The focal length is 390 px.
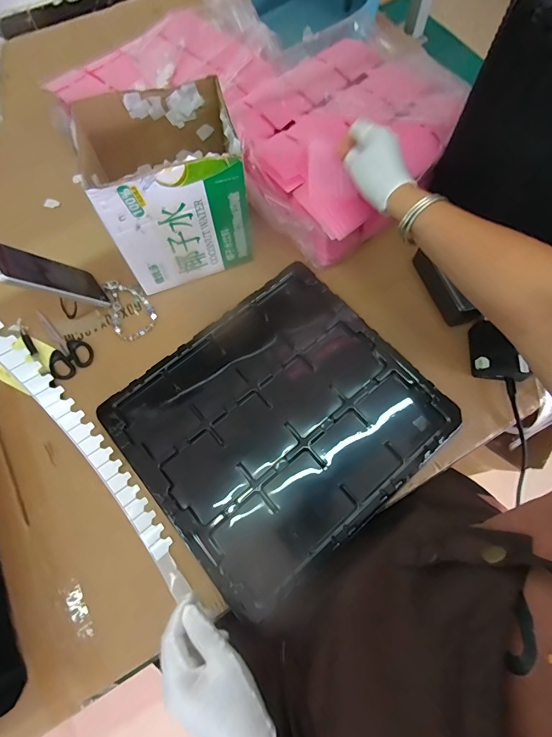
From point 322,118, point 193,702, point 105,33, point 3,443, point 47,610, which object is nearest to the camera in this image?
point 193,702

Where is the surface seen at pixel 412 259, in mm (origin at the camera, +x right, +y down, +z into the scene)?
(210, -167, 600)

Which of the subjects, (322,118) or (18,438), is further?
(322,118)

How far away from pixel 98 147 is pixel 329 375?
0.44 m

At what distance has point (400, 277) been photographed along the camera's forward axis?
0.60 meters

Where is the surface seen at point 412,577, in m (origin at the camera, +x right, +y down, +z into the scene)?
(0.125, 0.190, 0.356)

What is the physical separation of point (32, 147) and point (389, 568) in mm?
915

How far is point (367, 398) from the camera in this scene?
20.99 inches

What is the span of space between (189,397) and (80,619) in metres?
0.29

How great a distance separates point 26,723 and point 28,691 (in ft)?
0.09

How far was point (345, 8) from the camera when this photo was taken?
2.772ft

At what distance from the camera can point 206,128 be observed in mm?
547

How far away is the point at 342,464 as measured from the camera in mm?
503

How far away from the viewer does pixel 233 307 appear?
58.3 cm

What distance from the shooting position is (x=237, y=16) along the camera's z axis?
0.72m

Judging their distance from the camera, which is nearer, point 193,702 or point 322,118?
point 193,702

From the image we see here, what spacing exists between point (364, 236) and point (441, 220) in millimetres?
191

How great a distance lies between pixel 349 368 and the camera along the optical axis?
1.812 ft

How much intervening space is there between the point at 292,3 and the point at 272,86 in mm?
446

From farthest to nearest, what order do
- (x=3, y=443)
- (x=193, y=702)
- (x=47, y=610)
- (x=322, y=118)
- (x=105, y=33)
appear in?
(x=105, y=33)
(x=322, y=118)
(x=3, y=443)
(x=47, y=610)
(x=193, y=702)

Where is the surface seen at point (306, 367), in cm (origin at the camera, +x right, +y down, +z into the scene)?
(4.4, -0.1, 55.4)

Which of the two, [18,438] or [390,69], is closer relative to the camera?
[18,438]

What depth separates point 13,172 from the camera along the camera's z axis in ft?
2.38
